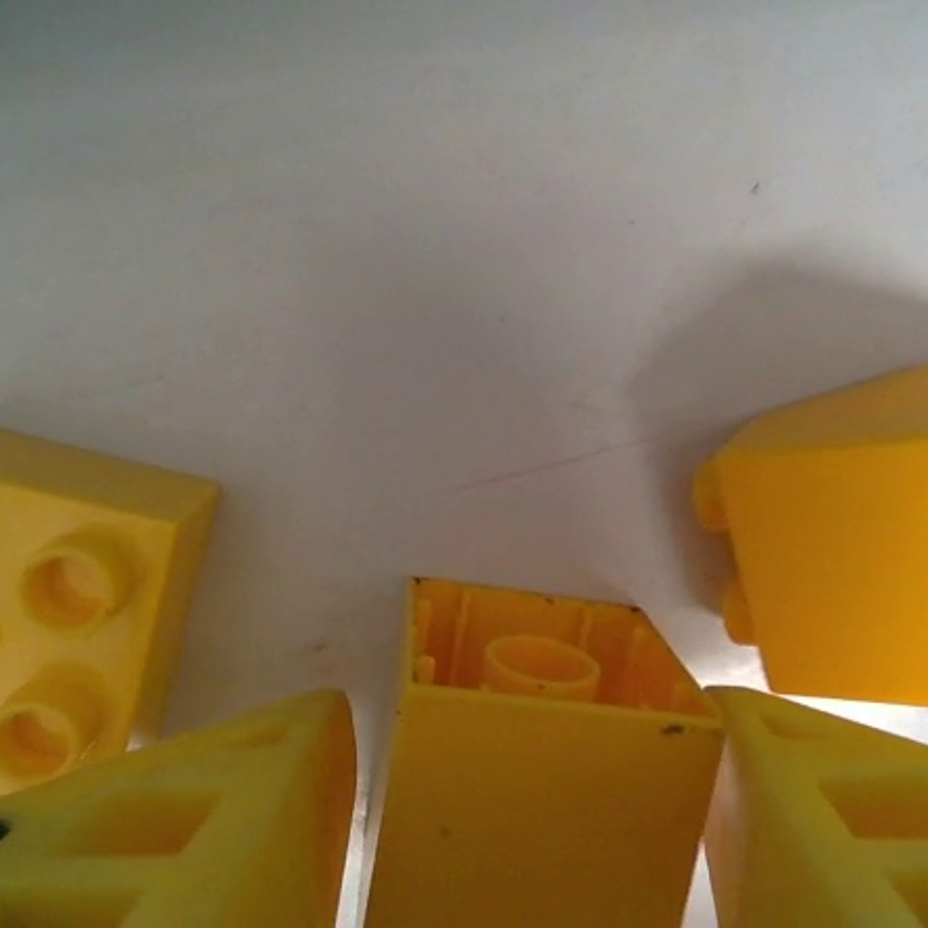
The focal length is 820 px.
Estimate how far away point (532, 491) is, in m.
0.105
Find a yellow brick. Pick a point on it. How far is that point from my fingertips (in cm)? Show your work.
Where the fingertips would meet: pixel (523, 731), depth ≈ 9.4 cm
Yellow brick: pixel (530, 824), depth ≈ 7.9 cm
Forward = object depth - fingertip depth = 7.9 - 9.4 = -1.5 cm
Right of the fingertips ≈ 0.0 cm
Down from the fingertips ≈ 0.4 cm
Straight-line distance = √(forward² + right² + down²) = √((-1.5)² + 0.0² + 0.4²) = 1.6 cm
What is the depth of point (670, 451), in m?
0.107
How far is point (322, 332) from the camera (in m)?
0.099
